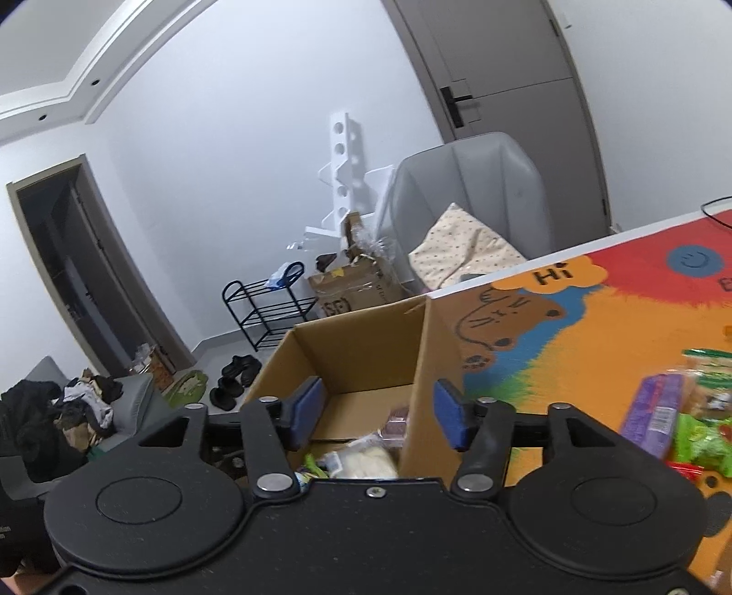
Input: Are the camera and the spot at column 374, row 43 separated by more than 0.6 meters?
(A) No
(B) Yes
Output: (B)
Input: distance from camera to the spot at column 581, row 202?
(A) 1.70 meters
(B) 0.81 meters
(C) 1.18 meters
Output: (A)
Input: Find the distance between the spot at column 408, row 44 and the camera.
(A) 1.02 meters
(B) 0.72 meters
(C) 1.43 meters
Output: (C)
